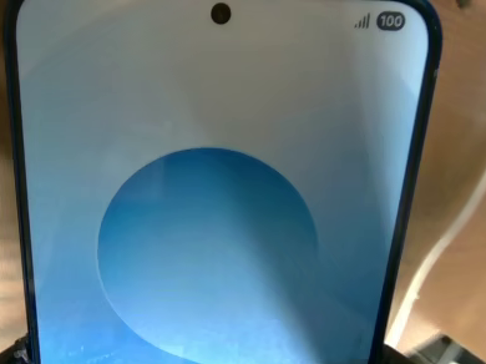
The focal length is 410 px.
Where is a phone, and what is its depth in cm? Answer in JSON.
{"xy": [221, 117], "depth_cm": 7.2}
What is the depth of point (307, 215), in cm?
7.7
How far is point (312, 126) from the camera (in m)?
0.073
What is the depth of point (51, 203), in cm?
7.7
